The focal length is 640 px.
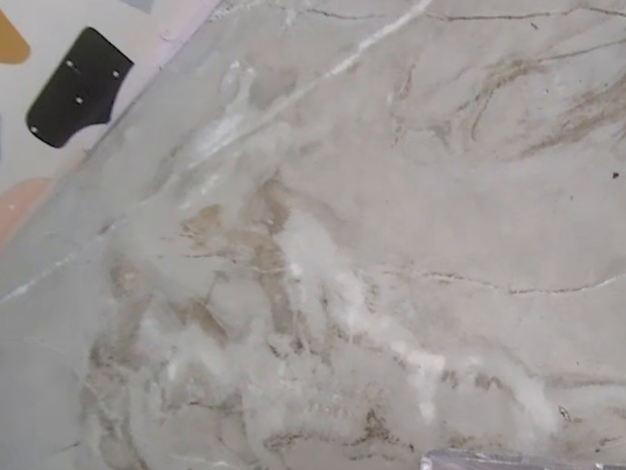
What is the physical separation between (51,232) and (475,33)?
21.0 centimetres

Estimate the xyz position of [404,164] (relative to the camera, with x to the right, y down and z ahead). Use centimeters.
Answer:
(4.2, -2.7, 29.0)

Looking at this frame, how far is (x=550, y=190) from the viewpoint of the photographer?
26.1 cm

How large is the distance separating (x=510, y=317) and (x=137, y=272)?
16.1 cm

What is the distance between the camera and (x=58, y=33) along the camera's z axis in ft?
1.14

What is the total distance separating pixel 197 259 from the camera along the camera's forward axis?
29.8 cm

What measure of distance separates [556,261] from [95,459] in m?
0.20

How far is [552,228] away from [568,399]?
2.67 inches

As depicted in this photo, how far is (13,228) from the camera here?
0.36 m

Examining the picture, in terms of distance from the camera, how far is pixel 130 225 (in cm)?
31.7

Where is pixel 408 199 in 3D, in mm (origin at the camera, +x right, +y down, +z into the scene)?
(43, -13, 280)

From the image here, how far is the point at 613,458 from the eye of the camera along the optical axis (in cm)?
20.3

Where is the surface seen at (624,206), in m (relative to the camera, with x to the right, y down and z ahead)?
(0.126, -0.011, 0.248)

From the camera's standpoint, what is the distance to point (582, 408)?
21.5 centimetres

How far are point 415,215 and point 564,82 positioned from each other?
0.09 meters

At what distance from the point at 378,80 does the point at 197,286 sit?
11.9 centimetres

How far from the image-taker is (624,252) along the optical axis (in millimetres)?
239

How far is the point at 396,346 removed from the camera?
0.819 ft
